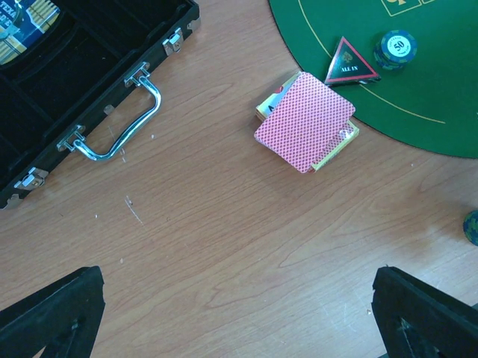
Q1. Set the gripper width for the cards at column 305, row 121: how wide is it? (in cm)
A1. The cards at column 305, row 121: about 9.3cm.

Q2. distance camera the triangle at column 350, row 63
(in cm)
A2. Looks like 32.5cm.

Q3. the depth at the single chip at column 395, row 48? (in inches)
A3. The single chip at column 395, row 48 sits about 12.6in away.

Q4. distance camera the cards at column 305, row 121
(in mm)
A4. Looks like 291mm.

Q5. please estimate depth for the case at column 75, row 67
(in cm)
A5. Around 32.2cm.

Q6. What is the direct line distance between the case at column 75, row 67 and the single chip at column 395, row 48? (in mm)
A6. Roughly 357mm in a straight line.

